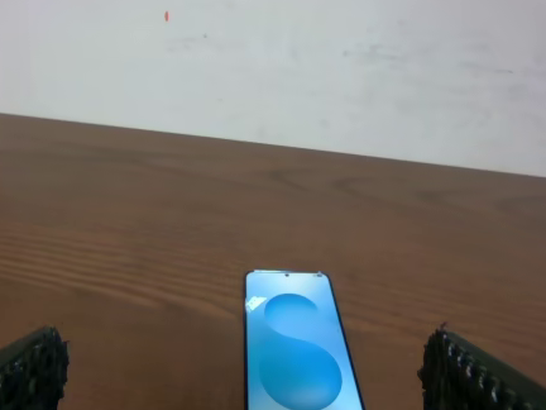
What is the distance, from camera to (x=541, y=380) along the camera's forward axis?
306 mm

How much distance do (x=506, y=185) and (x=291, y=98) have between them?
31.8cm

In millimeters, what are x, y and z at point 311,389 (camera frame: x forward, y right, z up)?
(271, 25, -121)

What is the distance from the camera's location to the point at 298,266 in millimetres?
388

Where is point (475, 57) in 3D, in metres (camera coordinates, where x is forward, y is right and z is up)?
(0.545, 0.261, 0.191)

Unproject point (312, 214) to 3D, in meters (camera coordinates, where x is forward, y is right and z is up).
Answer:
(0.468, 0.044, -0.011)

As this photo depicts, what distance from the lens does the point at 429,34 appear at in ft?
1.75

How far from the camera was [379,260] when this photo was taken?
40.8cm

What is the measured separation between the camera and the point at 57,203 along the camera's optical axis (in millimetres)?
435

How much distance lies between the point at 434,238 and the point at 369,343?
17.8 centimetres

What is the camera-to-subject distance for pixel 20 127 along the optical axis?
595 mm

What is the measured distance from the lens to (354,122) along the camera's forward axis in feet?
1.97

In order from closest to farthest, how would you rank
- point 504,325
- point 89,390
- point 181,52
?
point 89,390
point 504,325
point 181,52

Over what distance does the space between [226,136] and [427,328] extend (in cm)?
40.3

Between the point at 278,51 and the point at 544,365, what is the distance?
1.478 ft

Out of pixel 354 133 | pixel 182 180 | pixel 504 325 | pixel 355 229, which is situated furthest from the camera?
pixel 354 133

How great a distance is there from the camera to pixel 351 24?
534mm

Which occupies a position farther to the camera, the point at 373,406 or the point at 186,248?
the point at 186,248

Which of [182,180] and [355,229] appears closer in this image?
[355,229]

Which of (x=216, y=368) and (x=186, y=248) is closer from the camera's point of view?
(x=216, y=368)

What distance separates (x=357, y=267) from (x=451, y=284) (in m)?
0.09

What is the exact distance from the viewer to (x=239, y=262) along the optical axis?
0.38 metres

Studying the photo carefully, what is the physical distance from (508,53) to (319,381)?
489 mm
